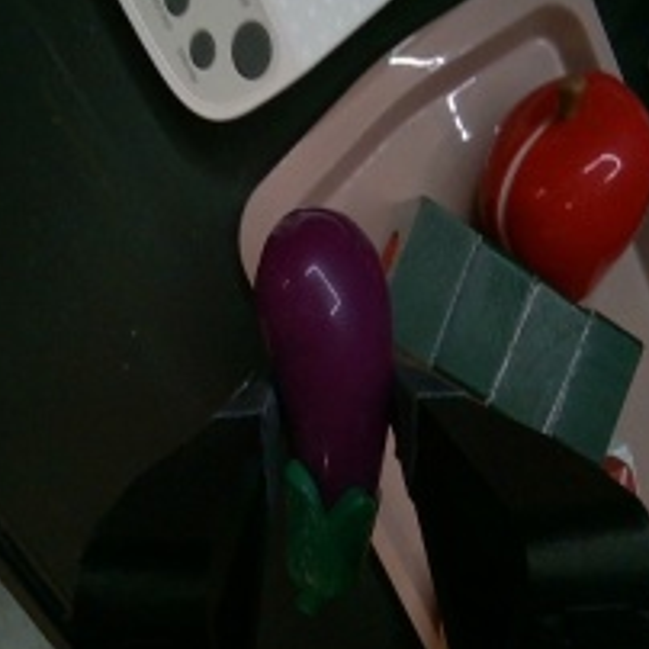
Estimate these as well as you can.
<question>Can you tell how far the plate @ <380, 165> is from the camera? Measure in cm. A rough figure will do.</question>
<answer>21 cm</answer>
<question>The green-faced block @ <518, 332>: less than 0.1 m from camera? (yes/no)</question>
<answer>No</answer>
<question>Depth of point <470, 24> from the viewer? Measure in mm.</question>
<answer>197 mm</answer>
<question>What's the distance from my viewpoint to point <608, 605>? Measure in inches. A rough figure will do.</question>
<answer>3 in</answer>
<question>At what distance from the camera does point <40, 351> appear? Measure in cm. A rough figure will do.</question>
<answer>20 cm</answer>
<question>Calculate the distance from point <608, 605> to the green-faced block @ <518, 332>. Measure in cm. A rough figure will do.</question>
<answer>11 cm</answer>
